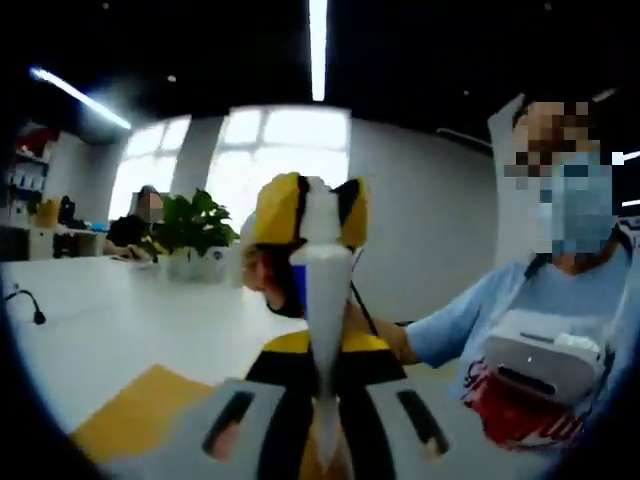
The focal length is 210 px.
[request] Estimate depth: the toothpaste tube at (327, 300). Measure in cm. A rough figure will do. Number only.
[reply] 8
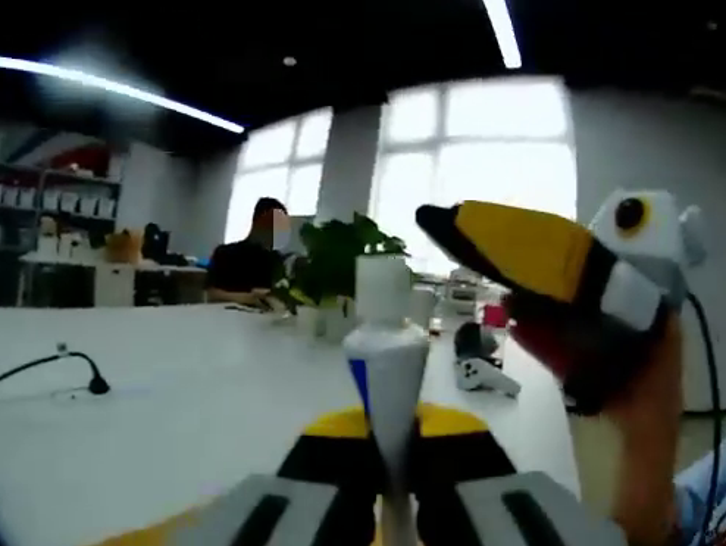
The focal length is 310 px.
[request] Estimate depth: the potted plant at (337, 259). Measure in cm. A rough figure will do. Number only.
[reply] 86
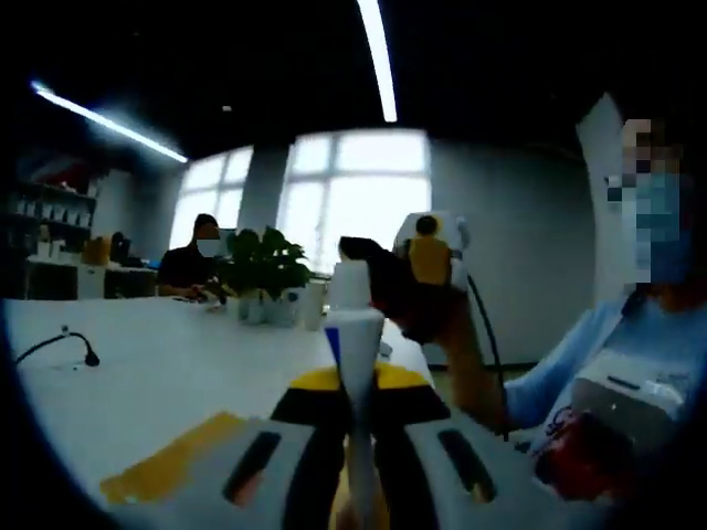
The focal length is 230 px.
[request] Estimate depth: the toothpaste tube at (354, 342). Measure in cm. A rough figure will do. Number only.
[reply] 9
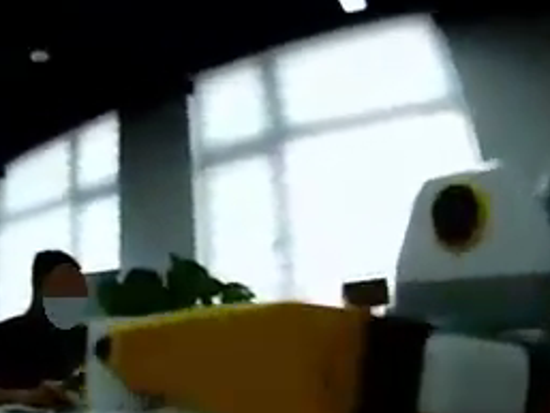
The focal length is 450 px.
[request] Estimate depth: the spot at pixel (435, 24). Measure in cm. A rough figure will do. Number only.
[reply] 253
